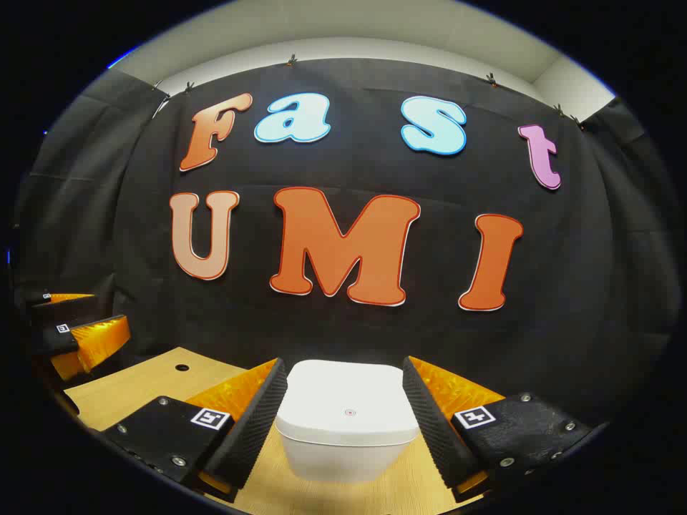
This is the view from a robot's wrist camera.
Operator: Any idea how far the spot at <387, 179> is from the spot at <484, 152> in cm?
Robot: About 31.9 cm.
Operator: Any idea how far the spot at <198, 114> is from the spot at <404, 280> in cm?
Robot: About 100.5 cm.
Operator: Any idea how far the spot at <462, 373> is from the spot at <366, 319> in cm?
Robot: About 38.2 cm.
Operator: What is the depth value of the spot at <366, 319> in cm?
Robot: About 58.0 cm.
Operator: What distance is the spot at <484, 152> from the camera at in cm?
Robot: About 49.7 cm.
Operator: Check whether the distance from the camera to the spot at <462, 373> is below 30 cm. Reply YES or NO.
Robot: NO.
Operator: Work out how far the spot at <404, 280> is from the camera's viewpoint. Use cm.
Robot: About 55.5 cm.
